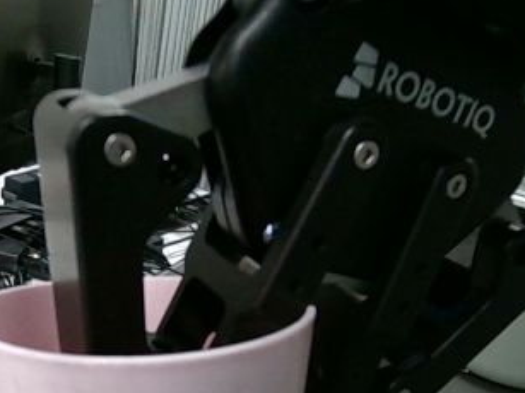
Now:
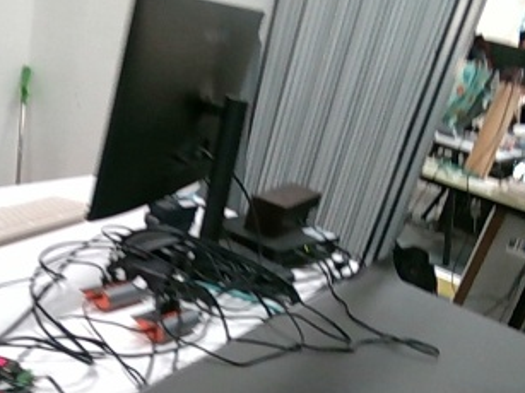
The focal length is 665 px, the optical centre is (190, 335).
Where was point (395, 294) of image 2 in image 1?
hidden
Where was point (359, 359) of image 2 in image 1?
hidden
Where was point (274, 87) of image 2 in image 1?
[151, 49]
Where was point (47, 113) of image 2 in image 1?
out of view
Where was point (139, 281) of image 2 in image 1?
out of view
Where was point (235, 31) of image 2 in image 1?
out of view
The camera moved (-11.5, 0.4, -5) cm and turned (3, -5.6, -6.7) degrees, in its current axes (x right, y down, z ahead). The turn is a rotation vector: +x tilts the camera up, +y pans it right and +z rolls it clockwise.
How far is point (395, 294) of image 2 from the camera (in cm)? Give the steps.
Same point in image 1: hidden, so can't triangulate
Depth ~ 136.6 cm
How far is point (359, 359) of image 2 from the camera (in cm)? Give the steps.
Same point in image 1: hidden, so can't triangulate
Depth ~ 106.5 cm
